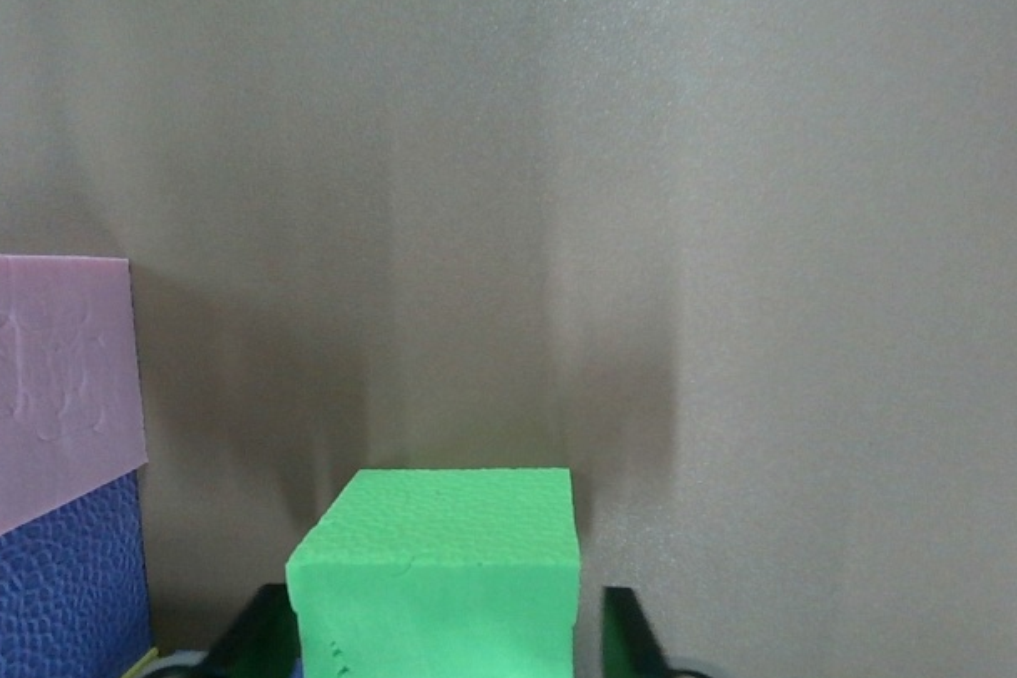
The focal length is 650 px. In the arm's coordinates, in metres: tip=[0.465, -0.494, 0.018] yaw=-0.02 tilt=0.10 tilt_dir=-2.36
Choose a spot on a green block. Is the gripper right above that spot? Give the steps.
Green block: pixel (436, 625)
Spot straight below the gripper: (447, 634)
Error right in the picture ≈ 0.004 m
Error up in the picture ≈ 0.024 m
Picture right, in the arm's axes = (cos(yaw), sin(yaw)) = (cos(-0.02), sin(-0.02)) = (1.000, -0.020)
Picture up, in the arm's axes = (-sin(yaw), cos(yaw)) = (0.020, 1.000)
Move = error right * picture right + error up * picture up = 0.004 * (1.000, -0.020) + 0.024 * (0.020, 1.000) = (0.004, 0.024) m
New position = tip + move = (0.465, -0.494) + (0.004, 0.024) = (0.469, -0.470) m
Distance to move = sqrt(0.004^2 + 0.024^2) = 0.024 m
Lined up (within 0.02 m)? 0.024 >= 0.02, so no
